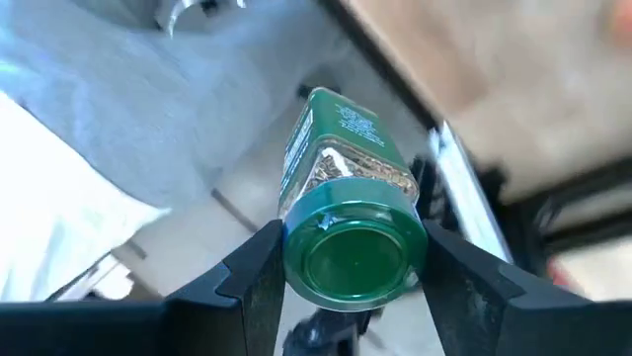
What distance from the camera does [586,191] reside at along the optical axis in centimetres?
28.2

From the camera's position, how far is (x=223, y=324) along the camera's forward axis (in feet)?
0.173

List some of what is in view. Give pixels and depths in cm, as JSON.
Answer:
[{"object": "green-lidded jar", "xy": [348, 214], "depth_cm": 8.5}]

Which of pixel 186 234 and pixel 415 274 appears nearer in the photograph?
pixel 415 274

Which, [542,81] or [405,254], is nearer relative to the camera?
[405,254]

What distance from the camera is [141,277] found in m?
2.488

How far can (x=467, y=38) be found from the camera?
263 millimetres

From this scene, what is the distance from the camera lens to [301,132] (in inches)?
5.64

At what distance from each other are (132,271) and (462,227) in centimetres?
280.7

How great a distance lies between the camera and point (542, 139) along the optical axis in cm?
28.7

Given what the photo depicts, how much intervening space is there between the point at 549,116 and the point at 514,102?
0.031 meters

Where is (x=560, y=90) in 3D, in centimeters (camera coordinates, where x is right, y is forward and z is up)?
(19.6, 26.1, 7.3)

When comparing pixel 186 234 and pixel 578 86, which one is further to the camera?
pixel 186 234

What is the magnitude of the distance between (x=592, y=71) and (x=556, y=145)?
6.7cm

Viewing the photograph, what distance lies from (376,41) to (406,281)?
250mm

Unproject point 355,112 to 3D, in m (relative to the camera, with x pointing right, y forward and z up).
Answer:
(0.016, 0.151, 0.032)

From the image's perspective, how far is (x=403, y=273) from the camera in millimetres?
93

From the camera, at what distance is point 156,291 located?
2.533 m
